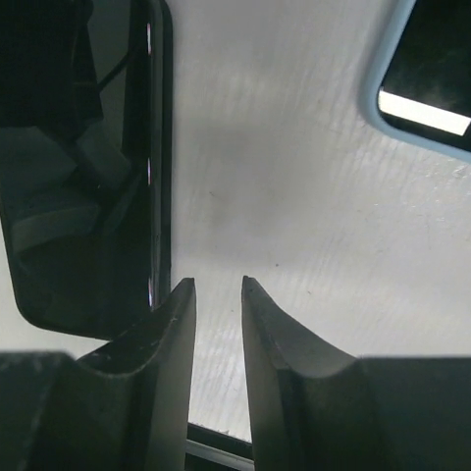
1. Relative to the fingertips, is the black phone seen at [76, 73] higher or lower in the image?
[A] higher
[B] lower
A
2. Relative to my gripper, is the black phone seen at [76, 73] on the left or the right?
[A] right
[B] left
B
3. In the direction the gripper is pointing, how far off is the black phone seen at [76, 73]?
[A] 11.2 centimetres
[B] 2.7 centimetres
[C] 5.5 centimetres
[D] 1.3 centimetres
C
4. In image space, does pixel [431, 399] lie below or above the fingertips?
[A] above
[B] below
B
